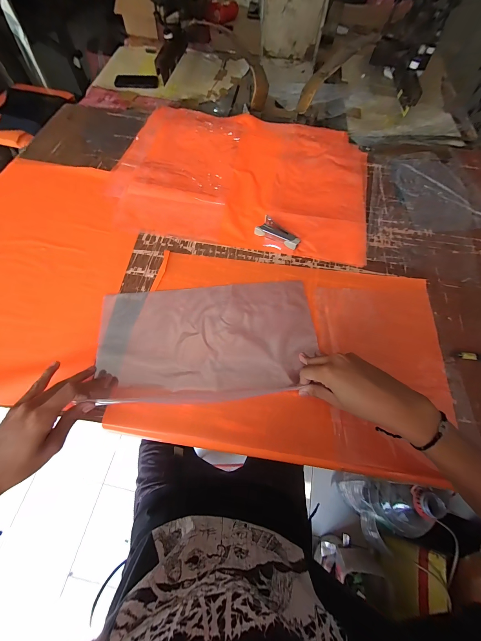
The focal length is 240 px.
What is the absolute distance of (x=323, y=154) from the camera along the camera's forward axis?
2.021ft

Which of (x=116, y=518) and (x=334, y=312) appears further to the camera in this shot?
(x=116, y=518)

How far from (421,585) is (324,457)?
846 mm

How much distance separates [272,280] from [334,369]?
0.694 ft

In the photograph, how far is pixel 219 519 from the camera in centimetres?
41.4

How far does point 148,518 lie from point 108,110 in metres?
1.028

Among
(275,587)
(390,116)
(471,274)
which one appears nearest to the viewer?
(275,587)

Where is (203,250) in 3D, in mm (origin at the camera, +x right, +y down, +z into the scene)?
(-74, -139, 474)

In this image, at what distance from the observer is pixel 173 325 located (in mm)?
402

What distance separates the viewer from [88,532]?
39.47 inches

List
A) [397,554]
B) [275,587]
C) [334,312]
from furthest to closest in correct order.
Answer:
[397,554]
[334,312]
[275,587]

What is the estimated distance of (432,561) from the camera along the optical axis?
0.741m

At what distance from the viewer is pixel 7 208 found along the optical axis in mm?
481

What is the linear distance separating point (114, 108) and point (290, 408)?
36.42 inches

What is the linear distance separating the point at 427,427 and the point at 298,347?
0.187 meters

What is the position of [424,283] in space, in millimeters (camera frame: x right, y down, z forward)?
(351, -70, 455)

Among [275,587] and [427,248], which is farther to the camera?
[427,248]

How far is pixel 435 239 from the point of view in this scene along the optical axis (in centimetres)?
50.6

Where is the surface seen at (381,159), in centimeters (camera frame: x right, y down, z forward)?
(36.8, -42.0, 62.0)

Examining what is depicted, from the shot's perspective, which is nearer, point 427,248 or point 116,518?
point 427,248

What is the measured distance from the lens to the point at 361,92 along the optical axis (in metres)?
0.790

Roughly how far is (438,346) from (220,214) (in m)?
0.474

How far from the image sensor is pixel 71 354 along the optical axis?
1.376 ft
